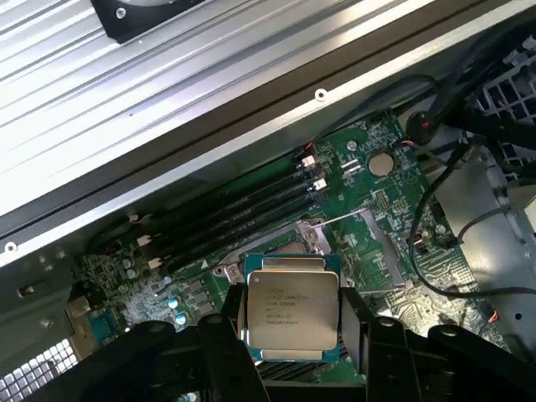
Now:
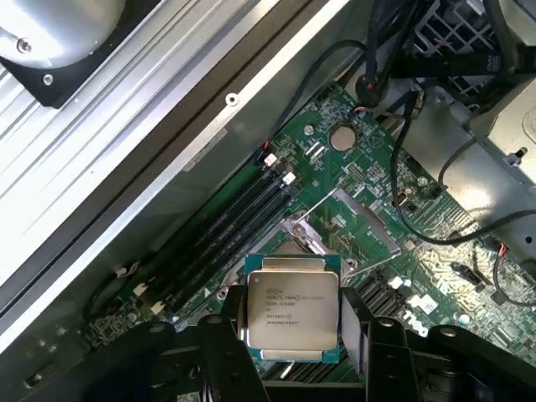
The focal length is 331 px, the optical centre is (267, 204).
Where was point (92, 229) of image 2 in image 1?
[149, 170]
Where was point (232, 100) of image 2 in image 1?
[321, 95]
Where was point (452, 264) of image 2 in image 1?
[441, 315]
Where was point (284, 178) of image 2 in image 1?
[315, 183]
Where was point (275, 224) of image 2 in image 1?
[291, 223]
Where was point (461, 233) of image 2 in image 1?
[459, 289]
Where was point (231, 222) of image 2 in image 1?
[250, 206]
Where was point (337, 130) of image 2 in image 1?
[379, 155]
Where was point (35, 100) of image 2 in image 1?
[101, 29]
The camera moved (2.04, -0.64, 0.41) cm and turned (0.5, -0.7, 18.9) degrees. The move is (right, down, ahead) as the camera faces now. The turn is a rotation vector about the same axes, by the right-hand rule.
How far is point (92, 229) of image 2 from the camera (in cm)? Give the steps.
Match in image 1: (149, 170)
Lens distortion: small
Without the rotation = (149, 170) rotated by (-0.5, 0.7, -18.9) degrees = (149, 212)
Disparity in x = 149 - 92 = 57 px
Pixels from centre = 149 - 267 = -118 px
Depth = (focal length * move right - pixels from centre * move ahead) / disparity = (331 * 2.04 - (-118) * 0.41) / 57 = (675.24 - (-48.38)) / 57 = 723.62 / 57 = 12.7 cm
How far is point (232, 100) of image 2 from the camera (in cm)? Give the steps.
Match in image 1: (321, 95)
Lens distortion: small
Without the rotation = (321, 95) rotated by (-0.5, 0.7, -18.9) degrees = (287, 86)
Disparity in x = 287 - 232 = 55 px
Pixels from centre = 287 - 267 = 20 px
Depth = (focal length * move right - pixels from centre * move ahead) / disparity = (331 * 2.04 - 20 * 0.41) / 55 = (675.24 - 8.2) / 55 = 667.04 / 55 = 12.1 cm
